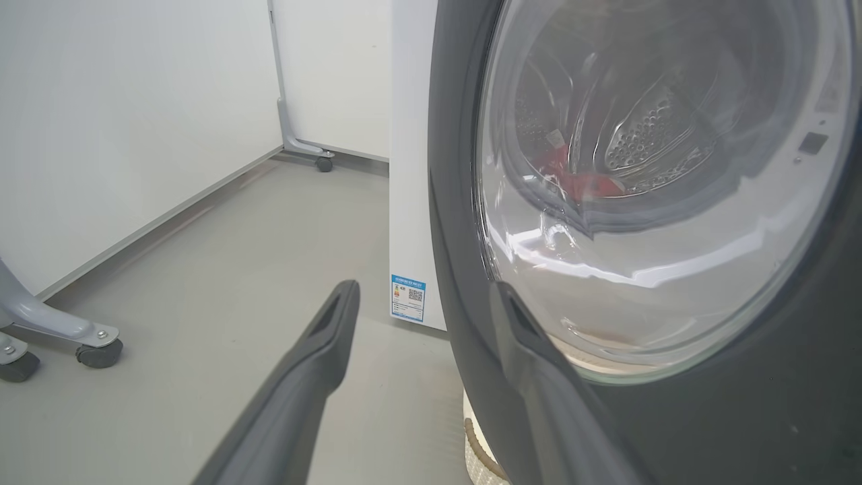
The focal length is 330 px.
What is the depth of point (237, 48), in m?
0.850
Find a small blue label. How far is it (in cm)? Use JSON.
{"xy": [408, 288], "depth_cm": 57.4}
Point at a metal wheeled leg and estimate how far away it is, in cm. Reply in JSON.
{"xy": [61, 322], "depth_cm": 51.7}
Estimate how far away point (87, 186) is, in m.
0.606
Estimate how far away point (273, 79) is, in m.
1.004
